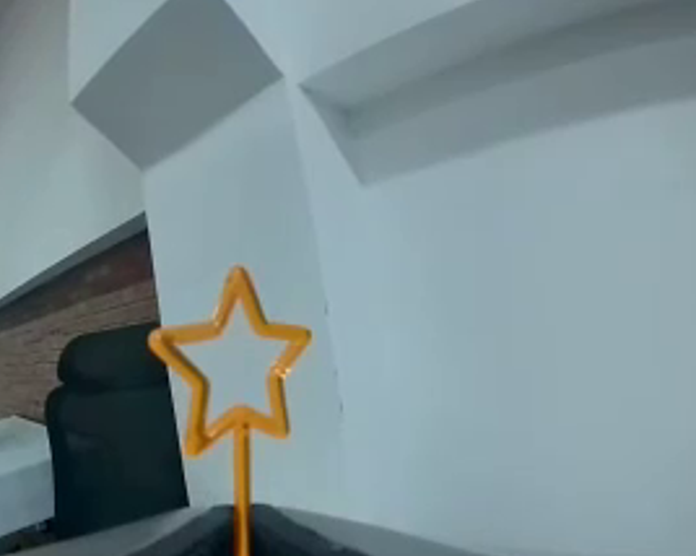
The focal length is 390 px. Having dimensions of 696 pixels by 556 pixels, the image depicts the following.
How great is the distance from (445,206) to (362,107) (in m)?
0.240

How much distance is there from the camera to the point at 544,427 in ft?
1.908

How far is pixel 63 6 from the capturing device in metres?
1.103

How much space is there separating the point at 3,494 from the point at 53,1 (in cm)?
188.2

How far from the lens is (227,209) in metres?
0.636

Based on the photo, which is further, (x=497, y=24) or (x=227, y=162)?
(x=227, y=162)

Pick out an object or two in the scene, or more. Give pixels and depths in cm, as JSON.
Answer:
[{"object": "stick", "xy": [240, 544], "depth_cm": 8.9}]

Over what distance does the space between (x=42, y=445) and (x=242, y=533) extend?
1531mm

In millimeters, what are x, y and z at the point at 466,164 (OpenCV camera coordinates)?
(193, -181, 641)

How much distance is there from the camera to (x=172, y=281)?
27.91 inches

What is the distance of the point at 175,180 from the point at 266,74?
27.4 centimetres

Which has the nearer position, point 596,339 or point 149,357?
point 596,339

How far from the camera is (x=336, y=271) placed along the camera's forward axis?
1.922ft

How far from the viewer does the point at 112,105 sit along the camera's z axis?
0.630 m

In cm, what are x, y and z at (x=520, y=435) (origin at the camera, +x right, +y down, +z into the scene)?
(28.2, 24.0, 59.7)

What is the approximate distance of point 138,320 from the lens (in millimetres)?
1073

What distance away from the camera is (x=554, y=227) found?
58.3cm

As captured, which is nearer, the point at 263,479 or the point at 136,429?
the point at 263,479
